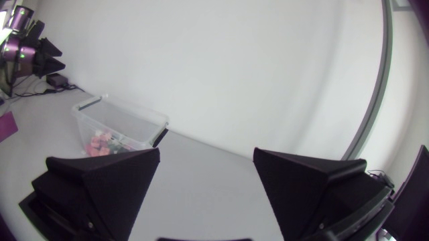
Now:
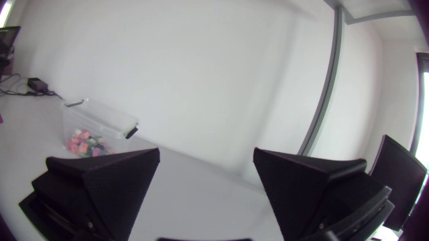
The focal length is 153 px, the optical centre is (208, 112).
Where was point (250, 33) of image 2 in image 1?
[296, 12]
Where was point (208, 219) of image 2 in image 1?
[244, 234]
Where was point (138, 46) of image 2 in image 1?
[164, 28]
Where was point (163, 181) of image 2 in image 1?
[197, 188]
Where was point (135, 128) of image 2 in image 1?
[165, 130]
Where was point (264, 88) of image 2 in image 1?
[313, 78]
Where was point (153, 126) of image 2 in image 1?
[187, 119]
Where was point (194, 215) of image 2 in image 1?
[230, 231]
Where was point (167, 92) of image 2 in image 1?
[203, 80]
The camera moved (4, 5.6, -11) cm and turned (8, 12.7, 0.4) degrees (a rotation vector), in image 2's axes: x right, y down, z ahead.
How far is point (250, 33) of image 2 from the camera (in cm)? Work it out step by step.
Match in image 1: (296, 12)
Lens distortion: too large to triangulate
Depth by eye ≈ 72.1 cm
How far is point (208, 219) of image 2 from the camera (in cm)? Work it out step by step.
Match in image 1: (244, 234)
Lens distortion: too large to triangulate
Depth by eye ≈ 40.2 cm
